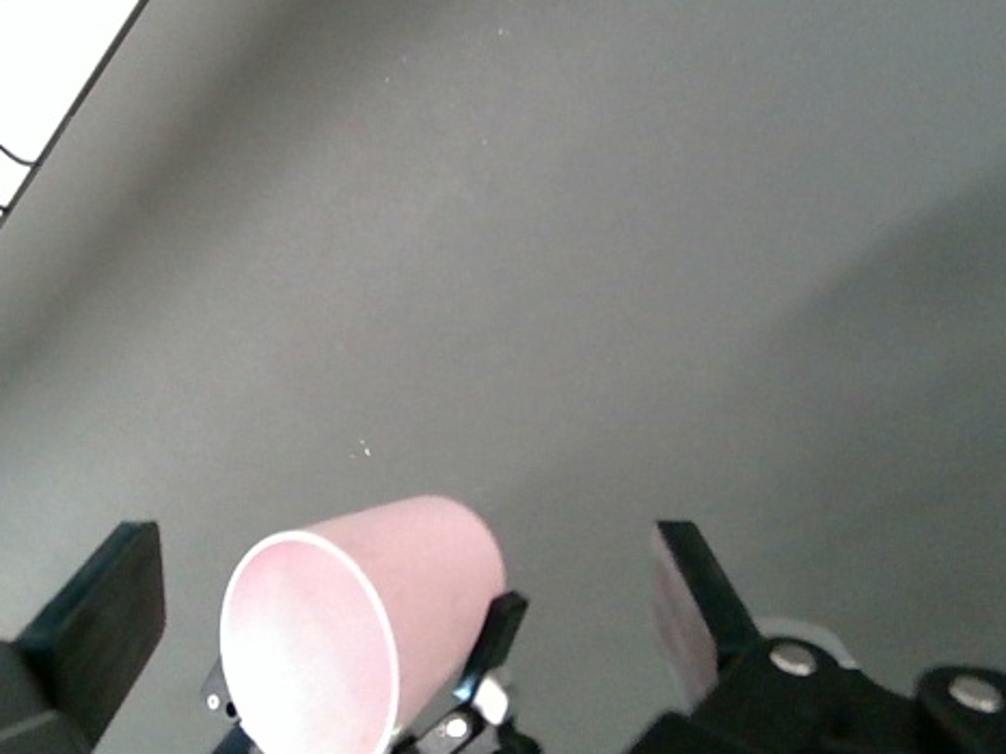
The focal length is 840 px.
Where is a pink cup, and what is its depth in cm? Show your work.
Pixel: (350, 614)
Edges: (227, 676), (486, 606)
Apparent size = sqrt((486 - 227)**2 + (676 - 606)**2) = 268 px
Real size ~ 9.7 cm
Distance from the camera = focal length * real size / apparent size = 840 * 9.7 / 268 = 30.4 cm
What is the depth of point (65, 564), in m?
1.018
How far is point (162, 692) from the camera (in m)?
1.007
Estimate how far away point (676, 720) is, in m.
0.087
